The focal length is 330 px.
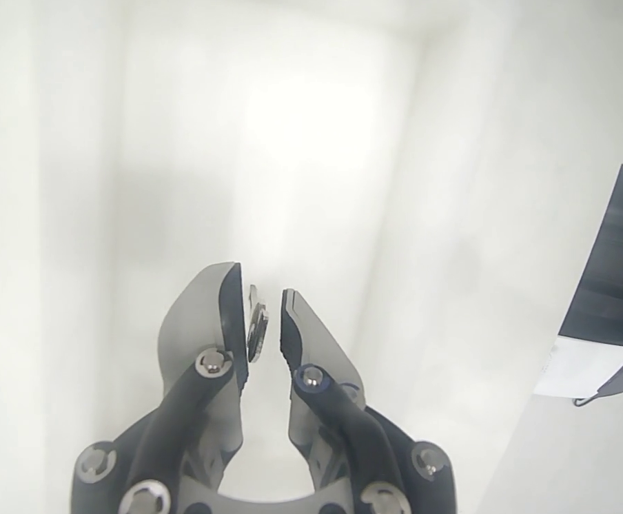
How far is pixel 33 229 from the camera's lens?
0.451 feet

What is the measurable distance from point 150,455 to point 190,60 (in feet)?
0.49

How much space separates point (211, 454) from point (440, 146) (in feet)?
0.51

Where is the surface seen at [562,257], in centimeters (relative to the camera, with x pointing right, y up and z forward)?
(15.5, 0.0, 21.7)

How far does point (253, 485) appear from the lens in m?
0.19

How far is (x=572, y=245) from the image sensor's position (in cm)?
21.7

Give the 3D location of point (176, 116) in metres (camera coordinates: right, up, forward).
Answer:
(-0.059, 0.062, 0.143)

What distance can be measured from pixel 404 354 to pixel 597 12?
0.714ft

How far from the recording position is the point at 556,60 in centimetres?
19.1

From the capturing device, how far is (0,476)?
5.86 inches

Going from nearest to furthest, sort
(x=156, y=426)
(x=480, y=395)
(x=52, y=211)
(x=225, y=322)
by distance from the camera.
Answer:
(x=156, y=426) → (x=225, y=322) → (x=52, y=211) → (x=480, y=395)

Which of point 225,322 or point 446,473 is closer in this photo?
point 446,473

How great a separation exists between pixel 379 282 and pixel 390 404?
84 mm

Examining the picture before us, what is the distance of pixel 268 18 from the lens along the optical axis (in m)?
0.15

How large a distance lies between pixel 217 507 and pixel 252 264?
0.386ft

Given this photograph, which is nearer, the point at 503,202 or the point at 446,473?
the point at 446,473

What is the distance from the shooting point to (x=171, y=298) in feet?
0.51

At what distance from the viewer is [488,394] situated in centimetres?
22.4

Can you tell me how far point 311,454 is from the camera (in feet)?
0.27

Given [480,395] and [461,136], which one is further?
[480,395]

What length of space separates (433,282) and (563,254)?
96mm

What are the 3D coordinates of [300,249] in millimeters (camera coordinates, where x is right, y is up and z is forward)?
(-5, 4, 168)

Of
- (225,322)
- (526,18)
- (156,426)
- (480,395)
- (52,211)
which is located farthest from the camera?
(480,395)
